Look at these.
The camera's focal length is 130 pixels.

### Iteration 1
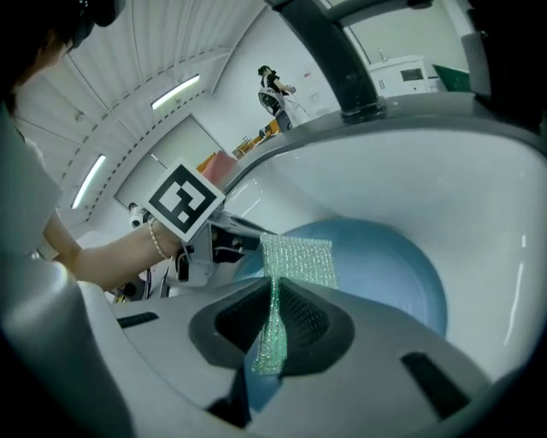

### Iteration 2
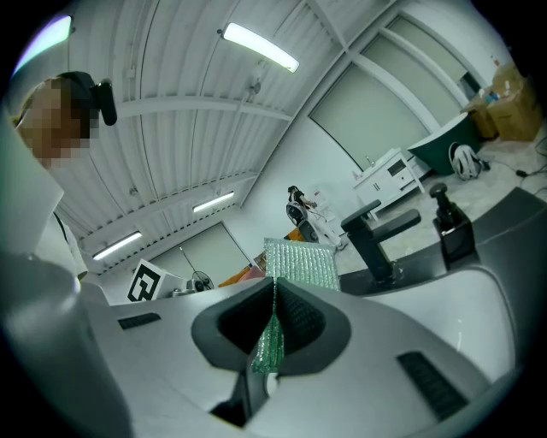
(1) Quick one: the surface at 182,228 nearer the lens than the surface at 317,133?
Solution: No.
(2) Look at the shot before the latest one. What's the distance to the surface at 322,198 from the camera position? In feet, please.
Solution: The surface at 322,198 is at a depth of 0.7 feet.
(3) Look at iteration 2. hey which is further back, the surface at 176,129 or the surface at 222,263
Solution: In terms of distance to the camera, between the surface at 176,129 and the surface at 222,263 the larger belongs to the surface at 222,263.
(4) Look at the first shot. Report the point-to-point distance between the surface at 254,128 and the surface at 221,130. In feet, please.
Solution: Between the surface at 254,128 and the surface at 221,130, the distance is 3.5 feet.
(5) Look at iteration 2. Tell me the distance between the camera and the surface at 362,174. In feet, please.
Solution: Along the camera's viewing axis, the surface at 362,174 is 6.9 feet out.
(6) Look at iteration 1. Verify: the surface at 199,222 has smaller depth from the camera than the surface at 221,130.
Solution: Yes.
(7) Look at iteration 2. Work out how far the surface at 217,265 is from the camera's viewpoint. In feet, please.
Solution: The distance between the camera and the surface at 217,265 comes out to 13.1 feet.
